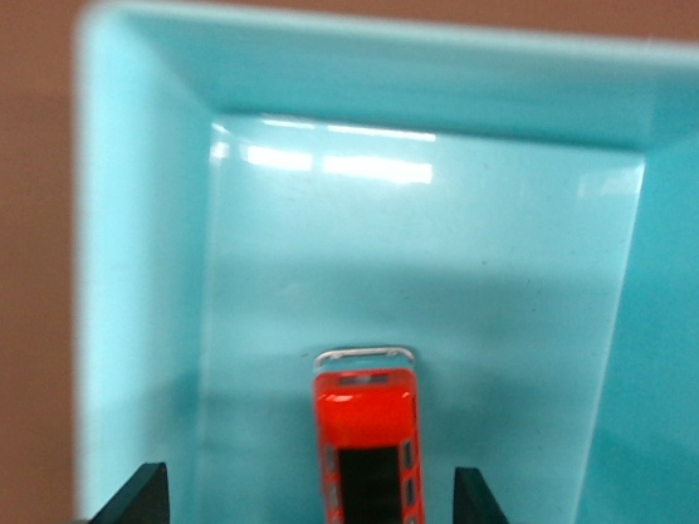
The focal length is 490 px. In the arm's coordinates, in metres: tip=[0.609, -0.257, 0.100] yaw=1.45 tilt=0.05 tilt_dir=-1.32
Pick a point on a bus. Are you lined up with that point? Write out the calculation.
Bus: pixel (371, 483)
Going straight down, the gripper lands at: (326, 427)
Error right in the picture ≈ 0.019 m
Error up in the picture ≈ -0.025 m
Picture right, in the arm's axes = (cos(yaw), sin(yaw)) = (cos(1.45), sin(1.45)) = (0.121, 0.993)
Picture up, in the arm's axes = (-sin(yaw), cos(yaw)) = (-0.993, 0.121)
Move = error right × picture right + error up × picture up = 0.019 × (0.121, 0.993) + (-0.025) × (-0.993, 0.121) = (0.027, 0.016) m
Target = tip + move = (0.609, -0.257) + (0.027, 0.016) = (0.636, -0.241) m
Distance to move = √(0.027² + 0.016²) = 0.031 m
Lined up (within 0.02 m)? 0.031 ≥ 0.02, so no
